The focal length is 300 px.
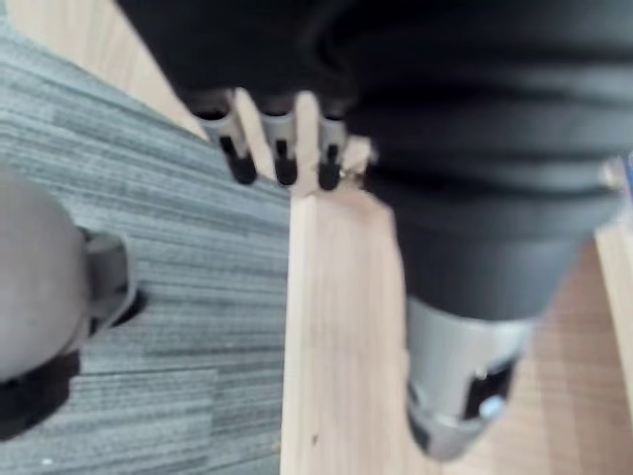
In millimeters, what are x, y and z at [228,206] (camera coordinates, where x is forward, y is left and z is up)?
(521, 165, 66)

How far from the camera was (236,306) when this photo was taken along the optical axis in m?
0.493

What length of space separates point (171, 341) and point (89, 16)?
392mm

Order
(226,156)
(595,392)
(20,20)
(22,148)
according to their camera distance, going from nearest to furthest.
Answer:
(226,156) → (20,20) → (22,148) → (595,392)

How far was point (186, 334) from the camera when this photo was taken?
0.438 meters

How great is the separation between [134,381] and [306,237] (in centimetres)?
32.5

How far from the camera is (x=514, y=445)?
0.521 metres

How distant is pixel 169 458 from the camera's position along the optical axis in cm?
39.6

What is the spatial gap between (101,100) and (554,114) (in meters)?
0.559

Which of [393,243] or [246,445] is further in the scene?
[393,243]

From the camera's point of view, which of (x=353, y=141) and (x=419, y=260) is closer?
(x=419, y=260)

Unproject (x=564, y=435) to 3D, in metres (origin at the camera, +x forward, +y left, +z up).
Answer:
(0.474, -0.385, -0.308)

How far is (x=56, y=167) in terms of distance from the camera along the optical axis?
385 mm

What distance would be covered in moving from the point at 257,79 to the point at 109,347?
440 millimetres

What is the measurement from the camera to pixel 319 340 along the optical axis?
499mm

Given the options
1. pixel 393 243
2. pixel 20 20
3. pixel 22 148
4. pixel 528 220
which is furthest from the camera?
pixel 393 243

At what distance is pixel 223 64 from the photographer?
0.211 feet

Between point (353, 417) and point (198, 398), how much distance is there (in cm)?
25.4

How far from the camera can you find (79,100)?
41.6 centimetres

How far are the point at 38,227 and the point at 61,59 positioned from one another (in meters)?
0.511

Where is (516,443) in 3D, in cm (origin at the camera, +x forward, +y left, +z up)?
(52.0, -33.8, -35.0)

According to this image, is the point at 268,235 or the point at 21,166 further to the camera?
the point at 268,235

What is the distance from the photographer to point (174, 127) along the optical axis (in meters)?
0.491
